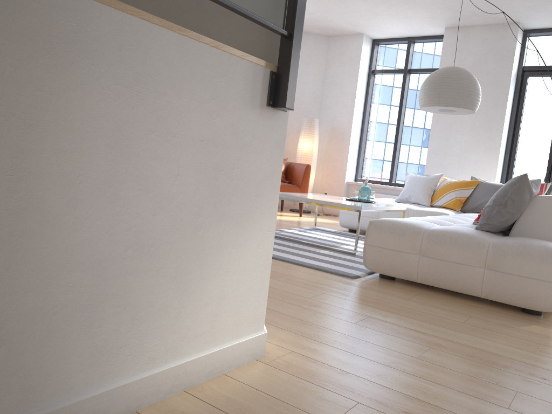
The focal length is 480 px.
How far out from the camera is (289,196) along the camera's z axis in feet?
15.2

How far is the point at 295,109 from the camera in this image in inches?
321

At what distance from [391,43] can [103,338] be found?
25.4 feet

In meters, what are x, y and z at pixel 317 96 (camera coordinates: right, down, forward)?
(0.71, -1.90, 8.20)

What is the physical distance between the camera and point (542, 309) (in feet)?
9.15

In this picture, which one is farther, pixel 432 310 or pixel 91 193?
pixel 432 310

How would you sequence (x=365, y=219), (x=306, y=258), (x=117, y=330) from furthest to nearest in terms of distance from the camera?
1. (x=365, y=219)
2. (x=306, y=258)
3. (x=117, y=330)

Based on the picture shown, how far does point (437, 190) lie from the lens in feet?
19.5

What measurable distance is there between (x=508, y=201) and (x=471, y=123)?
3985 mm

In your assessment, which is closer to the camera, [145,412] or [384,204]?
[145,412]

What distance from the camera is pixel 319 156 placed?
27.0 ft

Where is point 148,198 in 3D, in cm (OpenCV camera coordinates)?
(-34, -2, 127)

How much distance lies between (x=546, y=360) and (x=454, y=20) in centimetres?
574

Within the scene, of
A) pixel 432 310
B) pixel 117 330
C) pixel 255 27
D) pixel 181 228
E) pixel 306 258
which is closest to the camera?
pixel 117 330

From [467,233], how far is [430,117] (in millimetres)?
4928

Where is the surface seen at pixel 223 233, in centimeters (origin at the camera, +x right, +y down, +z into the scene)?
(-17, 9, 153)

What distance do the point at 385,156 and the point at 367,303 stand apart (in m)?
5.66

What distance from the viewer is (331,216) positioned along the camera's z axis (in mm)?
7716

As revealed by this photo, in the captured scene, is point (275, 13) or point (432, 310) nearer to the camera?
point (275, 13)

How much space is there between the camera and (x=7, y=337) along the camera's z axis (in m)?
1.02

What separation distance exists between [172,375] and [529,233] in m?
2.77

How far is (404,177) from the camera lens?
785 centimetres

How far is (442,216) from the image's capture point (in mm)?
4469
